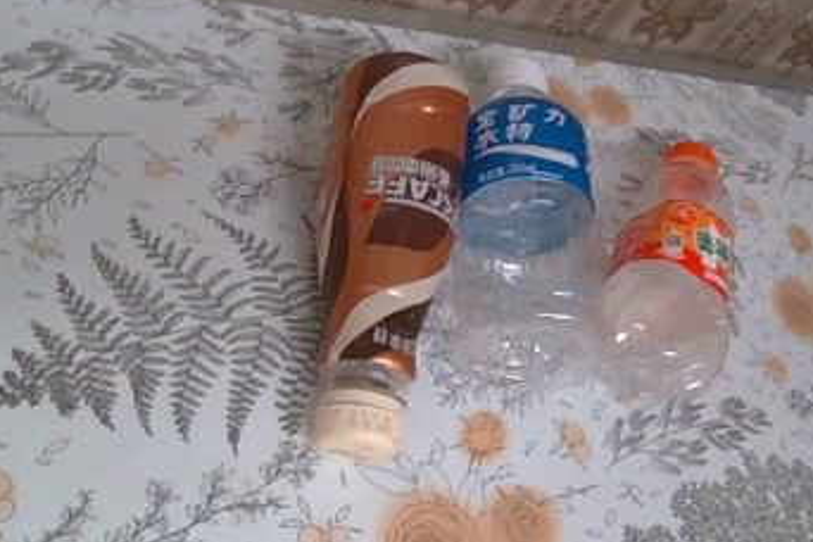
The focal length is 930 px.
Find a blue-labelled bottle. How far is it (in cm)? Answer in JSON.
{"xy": [526, 279], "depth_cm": 42.4}
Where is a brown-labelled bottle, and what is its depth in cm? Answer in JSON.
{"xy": [393, 165], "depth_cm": 36.1}
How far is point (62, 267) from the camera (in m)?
0.338
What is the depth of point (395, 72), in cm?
38.4
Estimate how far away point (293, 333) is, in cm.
36.7
